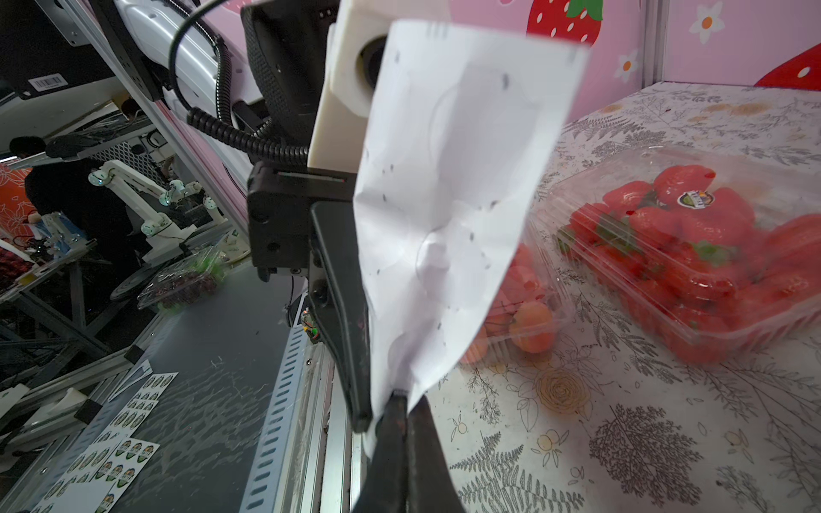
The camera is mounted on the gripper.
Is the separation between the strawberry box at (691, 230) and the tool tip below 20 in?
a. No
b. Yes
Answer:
b
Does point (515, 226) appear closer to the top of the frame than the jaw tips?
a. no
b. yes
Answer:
b
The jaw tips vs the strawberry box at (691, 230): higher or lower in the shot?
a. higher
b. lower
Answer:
b
